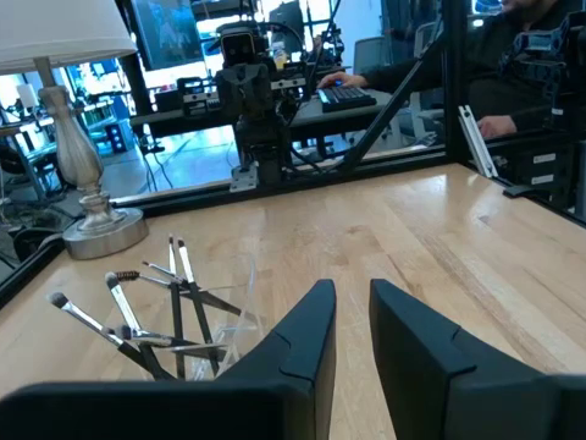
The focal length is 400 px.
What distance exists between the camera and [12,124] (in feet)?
12.05

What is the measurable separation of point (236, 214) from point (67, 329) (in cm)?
32.0

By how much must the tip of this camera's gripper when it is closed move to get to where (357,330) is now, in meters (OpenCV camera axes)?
(0.043, 0.079, 0.243)

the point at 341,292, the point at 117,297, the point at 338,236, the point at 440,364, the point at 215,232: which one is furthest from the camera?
the point at 215,232

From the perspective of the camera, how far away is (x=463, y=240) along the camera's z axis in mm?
469

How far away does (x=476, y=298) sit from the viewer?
0.36m

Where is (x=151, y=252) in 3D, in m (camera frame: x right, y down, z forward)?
(-0.211, 0.049, 0.601)

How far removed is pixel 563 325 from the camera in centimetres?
30.7

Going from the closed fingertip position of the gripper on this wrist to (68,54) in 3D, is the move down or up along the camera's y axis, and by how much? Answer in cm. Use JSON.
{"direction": "up", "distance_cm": 22.4}

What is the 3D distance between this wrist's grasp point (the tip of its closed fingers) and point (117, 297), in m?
0.20

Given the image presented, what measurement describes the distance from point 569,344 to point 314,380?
31.7 centimetres

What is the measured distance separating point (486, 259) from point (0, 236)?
304.0 cm

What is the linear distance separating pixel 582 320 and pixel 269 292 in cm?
29.3

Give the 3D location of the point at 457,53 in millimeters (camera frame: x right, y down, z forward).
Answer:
(281, -285, 663)

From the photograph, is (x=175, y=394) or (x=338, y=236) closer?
(x=175, y=394)

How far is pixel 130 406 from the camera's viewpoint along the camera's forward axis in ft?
0.12

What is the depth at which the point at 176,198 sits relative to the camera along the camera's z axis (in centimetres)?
78.6

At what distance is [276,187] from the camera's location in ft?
2.46

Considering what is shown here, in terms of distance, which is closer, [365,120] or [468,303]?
[468,303]

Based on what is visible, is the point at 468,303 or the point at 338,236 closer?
the point at 468,303

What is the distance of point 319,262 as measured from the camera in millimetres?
486

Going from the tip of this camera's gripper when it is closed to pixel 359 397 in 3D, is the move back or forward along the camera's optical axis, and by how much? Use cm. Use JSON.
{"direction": "forward", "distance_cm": 17.3}

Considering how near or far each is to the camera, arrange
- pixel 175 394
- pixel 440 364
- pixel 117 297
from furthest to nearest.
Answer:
1. pixel 117 297
2. pixel 440 364
3. pixel 175 394

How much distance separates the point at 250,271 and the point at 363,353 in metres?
0.21

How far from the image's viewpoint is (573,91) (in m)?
0.69

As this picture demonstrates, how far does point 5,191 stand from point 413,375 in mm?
4508

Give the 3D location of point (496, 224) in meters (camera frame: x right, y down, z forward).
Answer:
(0.259, 0.005, 0.491)
